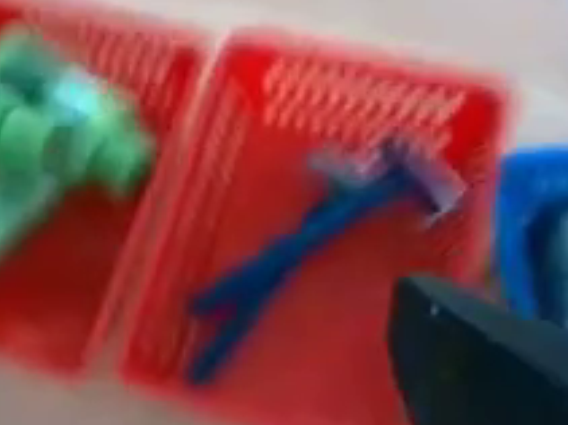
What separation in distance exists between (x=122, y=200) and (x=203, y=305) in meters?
0.06

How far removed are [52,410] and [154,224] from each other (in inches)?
3.83

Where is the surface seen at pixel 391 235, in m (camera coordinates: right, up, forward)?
(0.043, -0.009, 0.394)

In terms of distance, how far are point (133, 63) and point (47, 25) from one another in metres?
0.05

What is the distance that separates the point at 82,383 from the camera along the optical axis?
0.37m

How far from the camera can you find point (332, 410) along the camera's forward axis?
0.37 metres

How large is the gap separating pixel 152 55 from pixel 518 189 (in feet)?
0.50

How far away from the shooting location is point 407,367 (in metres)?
0.11

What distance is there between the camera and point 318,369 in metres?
0.38

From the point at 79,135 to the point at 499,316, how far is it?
0.879 ft

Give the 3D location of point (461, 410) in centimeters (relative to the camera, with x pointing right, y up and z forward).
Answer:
(1.8, -2.0, 9.8)

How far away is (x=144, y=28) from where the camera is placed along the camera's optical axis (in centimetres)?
36.9

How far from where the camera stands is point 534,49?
1.392 ft

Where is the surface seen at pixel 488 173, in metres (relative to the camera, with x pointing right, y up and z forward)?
(0.072, 0.015, 0.344)

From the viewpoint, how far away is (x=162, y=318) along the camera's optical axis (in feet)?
1.17

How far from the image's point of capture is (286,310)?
0.38 meters

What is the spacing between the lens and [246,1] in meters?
0.43
